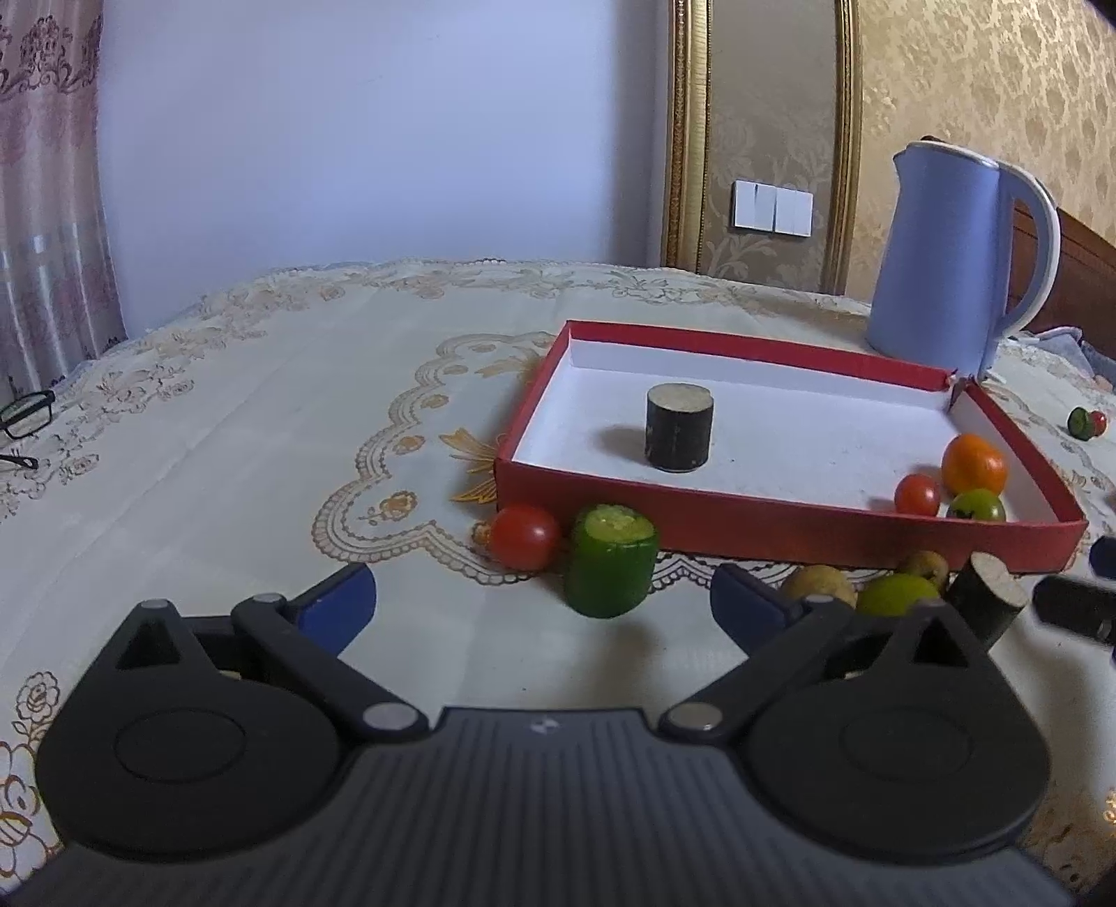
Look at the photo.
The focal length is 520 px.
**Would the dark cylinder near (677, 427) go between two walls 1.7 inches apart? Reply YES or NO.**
YES.

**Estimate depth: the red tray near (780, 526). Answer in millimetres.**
Approximately 189 millimetres.

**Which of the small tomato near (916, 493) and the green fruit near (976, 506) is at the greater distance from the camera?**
The small tomato is farther.

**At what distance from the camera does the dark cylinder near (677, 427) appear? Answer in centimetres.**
Somewhere near 24.3 centimetres.

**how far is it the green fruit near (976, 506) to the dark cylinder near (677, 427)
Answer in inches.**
I get 6.2 inches.

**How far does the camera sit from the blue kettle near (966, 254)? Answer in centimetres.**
Depth: 33.8 centimetres.

